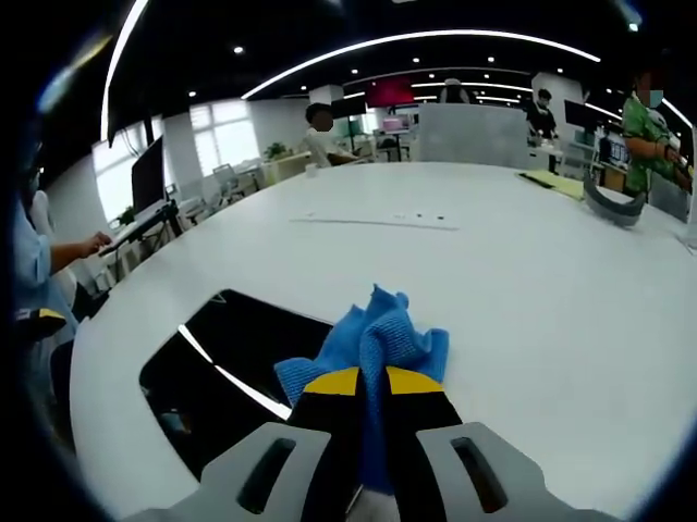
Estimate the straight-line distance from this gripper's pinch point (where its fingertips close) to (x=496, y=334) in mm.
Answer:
90

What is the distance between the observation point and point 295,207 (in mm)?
505

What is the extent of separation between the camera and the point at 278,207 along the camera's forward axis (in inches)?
21.26

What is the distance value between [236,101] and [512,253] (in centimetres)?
613.4

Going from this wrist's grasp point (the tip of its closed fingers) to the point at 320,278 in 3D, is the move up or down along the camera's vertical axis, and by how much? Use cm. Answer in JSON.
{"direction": "up", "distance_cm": 4.2}

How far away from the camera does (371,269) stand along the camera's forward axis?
0.240 m

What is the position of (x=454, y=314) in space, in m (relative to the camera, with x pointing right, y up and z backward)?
(0.074, -0.038, -0.167)

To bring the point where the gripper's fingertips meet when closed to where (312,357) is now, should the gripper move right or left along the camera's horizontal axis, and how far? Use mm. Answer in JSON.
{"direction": "left", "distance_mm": 45}

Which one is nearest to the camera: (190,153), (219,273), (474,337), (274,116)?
(474,337)

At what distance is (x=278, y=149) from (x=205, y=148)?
1761mm

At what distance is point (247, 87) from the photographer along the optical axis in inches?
140.75

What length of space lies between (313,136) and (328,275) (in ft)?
5.609

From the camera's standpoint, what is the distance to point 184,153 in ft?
10.271

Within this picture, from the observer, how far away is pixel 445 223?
0.306 m

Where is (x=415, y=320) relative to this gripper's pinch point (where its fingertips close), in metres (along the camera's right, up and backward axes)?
(0.031, 0.014, -0.043)

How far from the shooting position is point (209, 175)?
3.730 m

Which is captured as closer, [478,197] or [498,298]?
[498,298]

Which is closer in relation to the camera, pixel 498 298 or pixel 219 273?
pixel 498 298

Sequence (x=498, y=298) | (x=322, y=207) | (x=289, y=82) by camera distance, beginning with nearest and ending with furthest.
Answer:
(x=498, y=298)
(x=322, y=207)
(x=289, y=82)

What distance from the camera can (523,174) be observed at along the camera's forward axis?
511 mm

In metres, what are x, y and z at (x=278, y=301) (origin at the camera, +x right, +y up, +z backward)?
(-0.082, -0.035, -0.215)

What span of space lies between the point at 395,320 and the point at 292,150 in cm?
451.0

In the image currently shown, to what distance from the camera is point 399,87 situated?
2155mm

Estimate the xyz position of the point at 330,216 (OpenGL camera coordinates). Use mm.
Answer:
(-53, 89, -398)

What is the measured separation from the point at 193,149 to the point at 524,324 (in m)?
5.309

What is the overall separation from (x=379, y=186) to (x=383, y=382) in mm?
512

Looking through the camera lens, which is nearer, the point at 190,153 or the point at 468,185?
the point at 468,185
